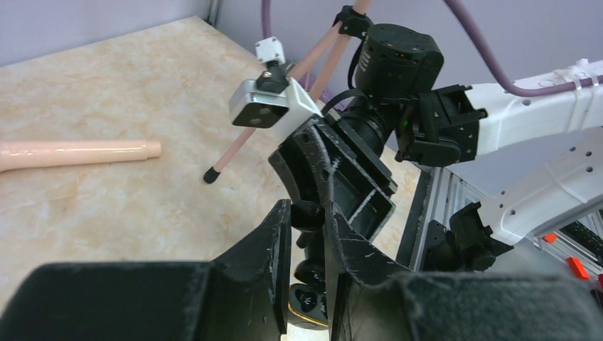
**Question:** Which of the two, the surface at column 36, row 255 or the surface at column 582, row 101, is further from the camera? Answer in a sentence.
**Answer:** The surface at column 36, row 255 is more distant.

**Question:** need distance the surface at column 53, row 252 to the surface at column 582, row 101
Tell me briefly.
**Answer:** Around 58.3 cm.

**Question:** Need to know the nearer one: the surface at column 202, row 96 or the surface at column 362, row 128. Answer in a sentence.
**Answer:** The surface at column 362, row 128 is in front.

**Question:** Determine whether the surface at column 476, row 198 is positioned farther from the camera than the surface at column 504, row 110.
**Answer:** Yes.

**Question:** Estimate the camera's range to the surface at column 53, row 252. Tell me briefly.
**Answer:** Approximately 35.2 cm.

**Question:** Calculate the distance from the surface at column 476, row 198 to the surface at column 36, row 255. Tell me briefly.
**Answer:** Best guess: 85.2 cm.

